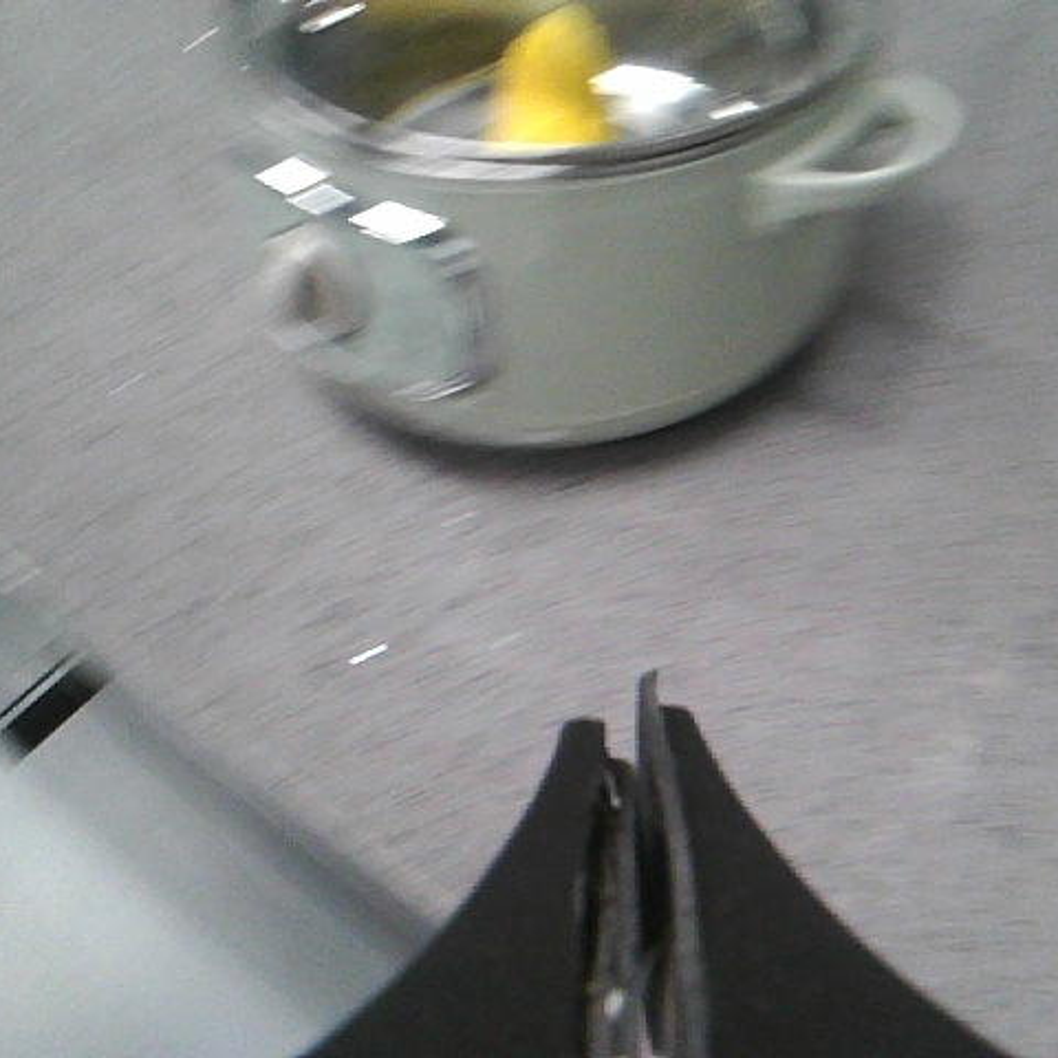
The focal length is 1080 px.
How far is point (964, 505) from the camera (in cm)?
41.7
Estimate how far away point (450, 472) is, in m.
0.431
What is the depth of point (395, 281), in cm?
35.1
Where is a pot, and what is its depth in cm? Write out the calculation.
Position in the image: (488, 292)
Opposite edges: (265, 222), (843, 222)
Size in pixels = 843 − 265 = 578 px
Actual size ≈ 20.0 cm
Distance from the camera = focal length × actual size ÷ size in pixels = 1080 × 20.0 ÷ 578 = 37.4 cm
